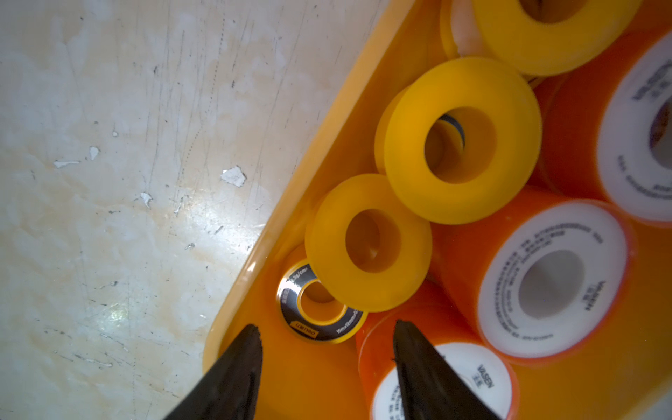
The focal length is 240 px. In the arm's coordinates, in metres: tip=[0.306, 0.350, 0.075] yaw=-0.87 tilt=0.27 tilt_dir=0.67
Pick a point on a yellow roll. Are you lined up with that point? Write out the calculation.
Yellow roll: at (456, 186)
Spot straight below the gripper: (329, 266)
Gap right in the image ~ 0.052 m
Gap up in the image ~ 0.056 m
Image right, in the arm's axes = (cos(yaw), sin(yaw)) = (cos(-0.87), sin(-0.87)) = (0.645, -0.764)
Image up, in the arm's axes = (-sin(yaw), cos(yaw)) = (0.764, 0.645)
Move = gap right * image right + gap up * image up = 0.052 * (0.645, -0.764) + 0.056 * (0.764, 0.645) = (0.076, -0.004) m
Goal = tip + move = (0.306, 0.350) + (0.076, -0.004) = (0.382, 0.346) m
Length of the move = sqrt(0.076**2 + (-0.004)**2) = 0.076 m
Lined up (within 0.02 m)? 0.076 >= 0.02, so no
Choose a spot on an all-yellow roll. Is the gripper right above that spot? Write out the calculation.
All-yellow roll: at (547, 37)
Spot straight below the gripper: (329, 266)
Gap right in the image ~ 0.078 m
Gap up in the image ~ 0.107 m
Image right, in the arm's axes = (cos(yaw), sin(yaw)) = (cos(-0.87), sin(-0.87)) = (0.645, -0.764)
Image up, in the arm's axes = (-sin(yaw), cos(yaw)) = (0.764, 0.645)
Move = gap right * image right + gap up * image up = 0.078 * (0.645, -0.764) + 0.107 * (0.764, 0.645) = (0.132, 0.009) m
Goal = tip + move = (0.306, 0.350) + (0.132, 0.009) = (0.438, 0.359) m
Length of the move = sqrt(0.132**2 + 0.009**2) = 0.132 m
Lined up (within 0.02 m)? 0.132 >= 0.02, so no
